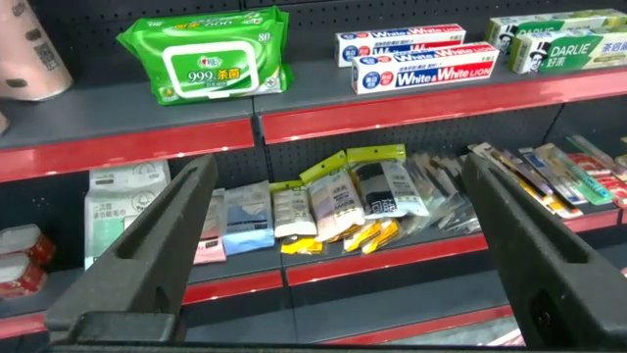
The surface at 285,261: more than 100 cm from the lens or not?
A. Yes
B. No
B
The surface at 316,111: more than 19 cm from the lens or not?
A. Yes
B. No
A
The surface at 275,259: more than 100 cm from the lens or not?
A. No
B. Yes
A
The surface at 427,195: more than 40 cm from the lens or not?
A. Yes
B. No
A
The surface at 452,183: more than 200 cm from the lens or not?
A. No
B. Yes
A
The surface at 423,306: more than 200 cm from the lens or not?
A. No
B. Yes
A
